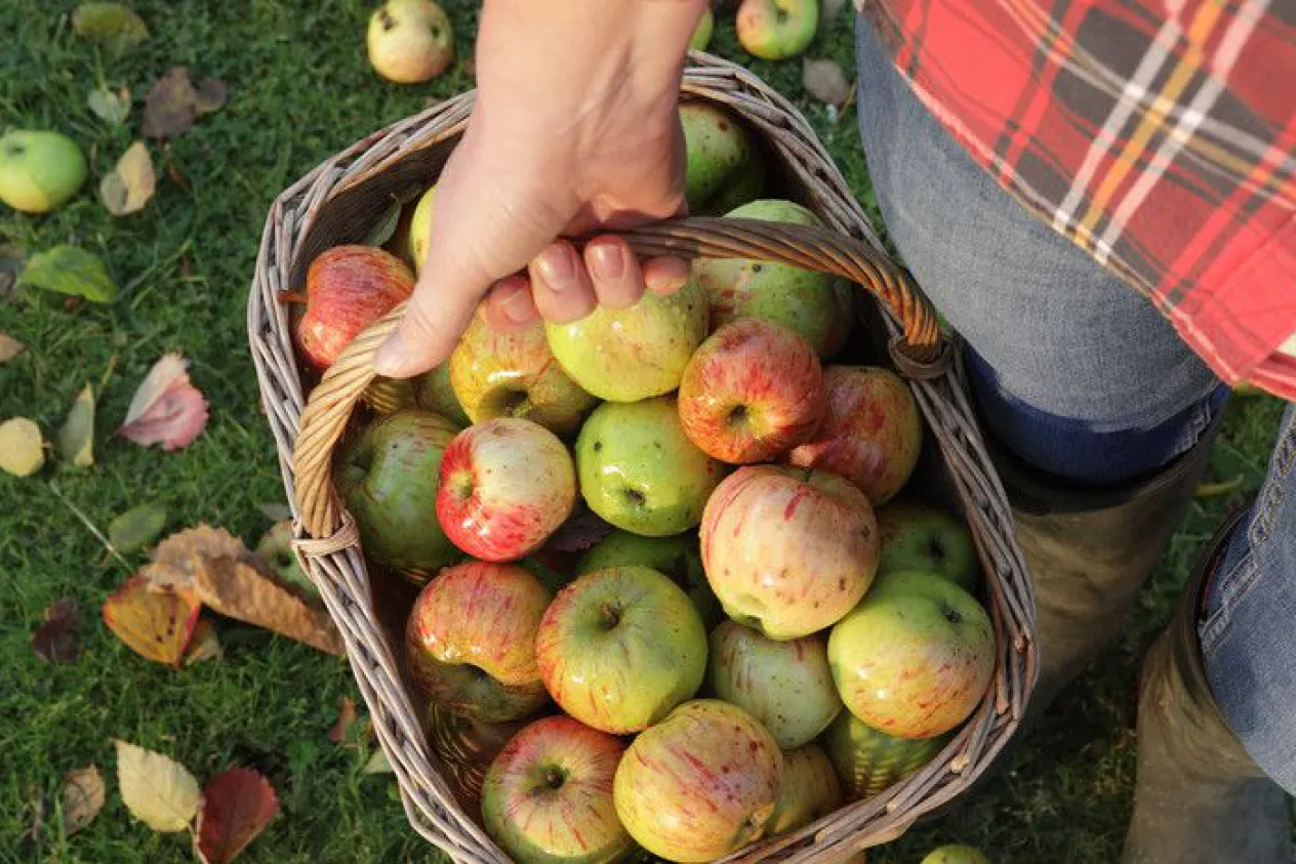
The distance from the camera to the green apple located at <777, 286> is 0.914 meters.
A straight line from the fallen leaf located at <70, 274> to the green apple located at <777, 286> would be 0.489 meters long.
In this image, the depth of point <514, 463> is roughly 0.873 meters.
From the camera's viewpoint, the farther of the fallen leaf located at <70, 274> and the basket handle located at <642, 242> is the fallen leaf.
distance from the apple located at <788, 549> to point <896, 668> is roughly 0.068 meters
